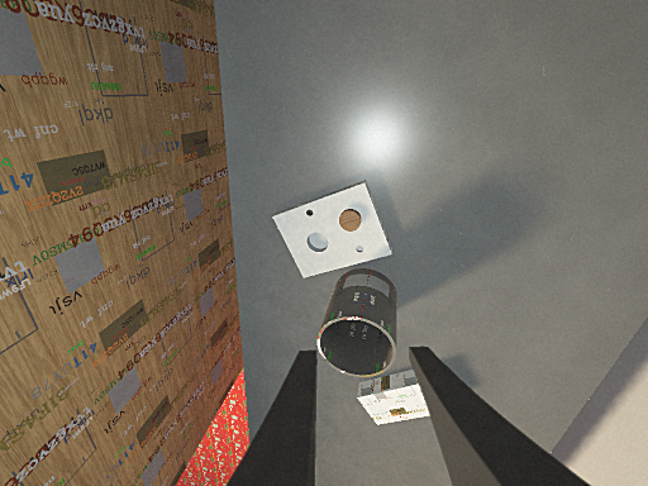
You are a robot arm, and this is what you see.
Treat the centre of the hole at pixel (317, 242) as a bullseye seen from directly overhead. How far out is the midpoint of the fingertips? 5 in.
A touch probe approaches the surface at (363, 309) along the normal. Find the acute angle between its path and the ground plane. 0 degrees.
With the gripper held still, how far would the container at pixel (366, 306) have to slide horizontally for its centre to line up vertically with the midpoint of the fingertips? 8 in.
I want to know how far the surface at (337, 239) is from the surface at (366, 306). 4 in.
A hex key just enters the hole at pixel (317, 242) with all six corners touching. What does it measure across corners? 1 in.
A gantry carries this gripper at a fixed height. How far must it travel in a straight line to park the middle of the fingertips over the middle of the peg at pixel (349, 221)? 3 in.
